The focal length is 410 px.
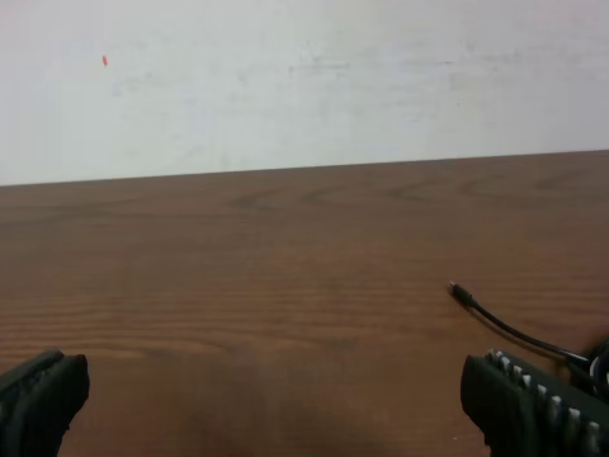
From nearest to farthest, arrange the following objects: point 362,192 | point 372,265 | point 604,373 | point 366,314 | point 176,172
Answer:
1. point 604,373
2. point 366,314
3. point 372,265
4. point 362,192
5. point 176,172

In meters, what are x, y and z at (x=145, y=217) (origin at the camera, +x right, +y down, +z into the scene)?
(-0.198, -0.013, 0.498)

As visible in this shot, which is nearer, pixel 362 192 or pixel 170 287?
pixel 170 287

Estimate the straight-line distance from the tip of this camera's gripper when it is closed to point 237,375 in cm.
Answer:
22.1

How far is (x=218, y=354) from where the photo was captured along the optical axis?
31.5 cm

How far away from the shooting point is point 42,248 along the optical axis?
17.39 inches

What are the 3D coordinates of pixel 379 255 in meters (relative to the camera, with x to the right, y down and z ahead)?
(0.076, 0.028, 0.426)

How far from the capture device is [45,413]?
0.264ft

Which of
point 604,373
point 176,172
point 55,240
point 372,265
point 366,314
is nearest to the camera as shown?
point 604,373

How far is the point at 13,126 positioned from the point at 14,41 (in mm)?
115

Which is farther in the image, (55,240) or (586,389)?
(55,240)

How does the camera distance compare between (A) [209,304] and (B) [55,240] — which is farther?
(B) [55,240]

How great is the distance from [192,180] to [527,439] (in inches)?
21.95

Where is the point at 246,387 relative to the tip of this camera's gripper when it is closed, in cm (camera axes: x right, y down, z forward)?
(-3.4, 7.9, 19.4)

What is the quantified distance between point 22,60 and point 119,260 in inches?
12.46

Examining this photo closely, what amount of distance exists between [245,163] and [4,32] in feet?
1.14

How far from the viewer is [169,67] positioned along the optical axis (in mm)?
532

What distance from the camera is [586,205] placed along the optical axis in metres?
0.51

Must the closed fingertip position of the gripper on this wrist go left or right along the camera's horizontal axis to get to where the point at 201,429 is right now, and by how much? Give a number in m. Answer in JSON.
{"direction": "left", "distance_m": 0.060}

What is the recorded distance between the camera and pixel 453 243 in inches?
17.54

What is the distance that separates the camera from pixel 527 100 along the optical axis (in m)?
0.61

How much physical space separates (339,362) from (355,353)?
16 millimetres

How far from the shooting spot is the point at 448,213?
0.50 metres

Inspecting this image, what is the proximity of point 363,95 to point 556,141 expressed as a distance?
1.027 ft

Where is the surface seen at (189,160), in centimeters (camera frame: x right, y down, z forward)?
(-17.1, -10.0, 60.0)

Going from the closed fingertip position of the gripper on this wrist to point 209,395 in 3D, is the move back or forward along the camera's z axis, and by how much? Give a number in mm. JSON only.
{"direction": "forward", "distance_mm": 189}

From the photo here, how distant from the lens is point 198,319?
0.35m
